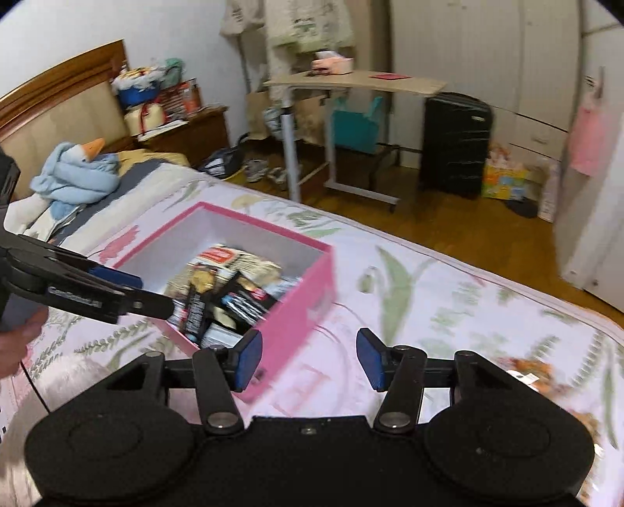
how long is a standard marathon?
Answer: A marathon is 42.195 km long.
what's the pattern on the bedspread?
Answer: It has green leaves and pinkish plant prints on a white background.
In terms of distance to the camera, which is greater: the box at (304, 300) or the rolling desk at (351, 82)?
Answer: The rolling desk.
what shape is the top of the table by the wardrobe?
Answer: It's a flat rectangle.
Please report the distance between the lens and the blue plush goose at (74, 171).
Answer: Around 736 mm.
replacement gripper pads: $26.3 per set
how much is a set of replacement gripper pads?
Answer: $26.3 per set
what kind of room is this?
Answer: a bedroom
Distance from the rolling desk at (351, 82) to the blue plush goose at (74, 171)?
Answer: Around 999 mm.
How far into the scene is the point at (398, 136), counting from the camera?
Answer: Around 1530 mm.
